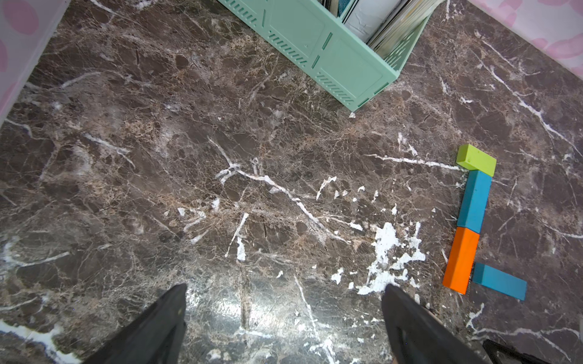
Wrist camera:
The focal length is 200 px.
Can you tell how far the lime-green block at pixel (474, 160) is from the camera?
32 centimetres
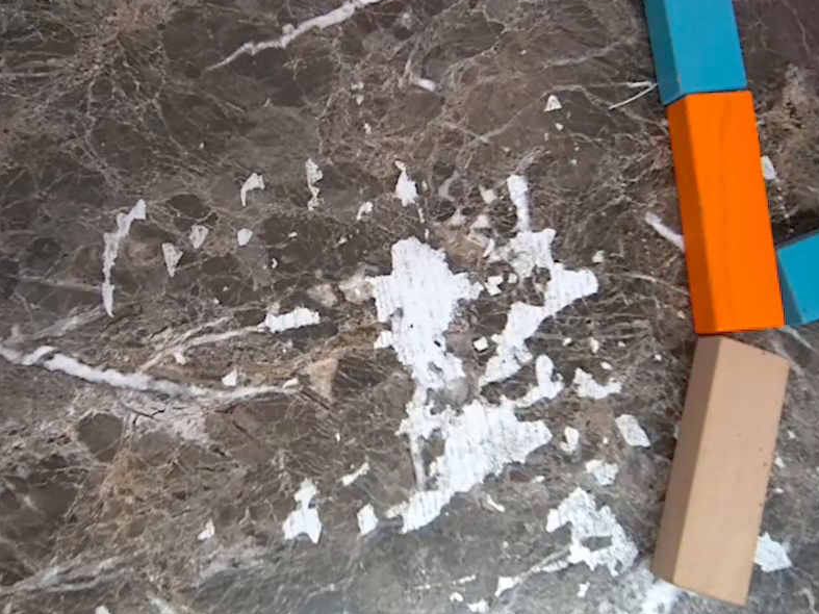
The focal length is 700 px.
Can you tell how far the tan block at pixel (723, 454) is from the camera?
26 centimetres
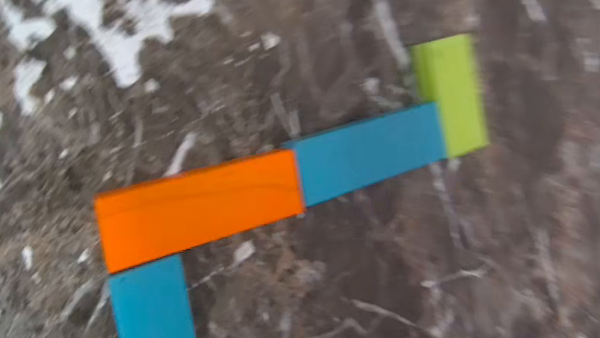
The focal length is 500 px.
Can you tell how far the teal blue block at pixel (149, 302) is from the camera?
20 centimetres
